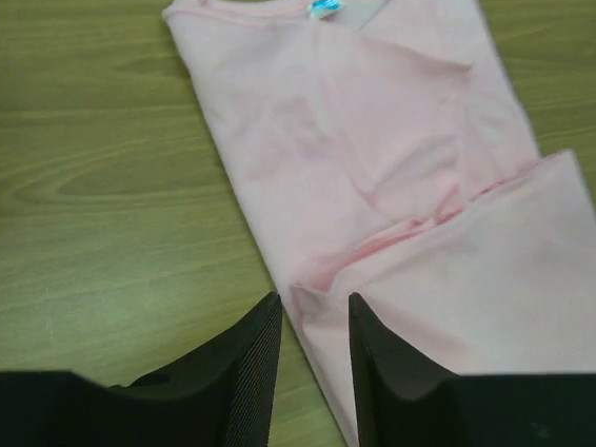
Straight-line range from the fingertips to the pink t-shirt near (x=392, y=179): 7 in.
